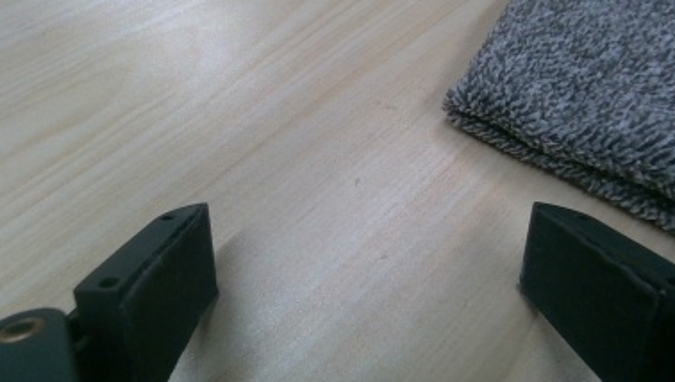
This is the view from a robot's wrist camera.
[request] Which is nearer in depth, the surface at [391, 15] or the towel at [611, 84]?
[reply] I'd say the towel at [611, 84].
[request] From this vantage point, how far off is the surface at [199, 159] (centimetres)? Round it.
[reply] Maybe 12 centimetres.
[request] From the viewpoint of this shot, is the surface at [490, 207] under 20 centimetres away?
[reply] Yes.
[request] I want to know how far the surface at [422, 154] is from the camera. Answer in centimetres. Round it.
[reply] 13 centimetres, roughly.
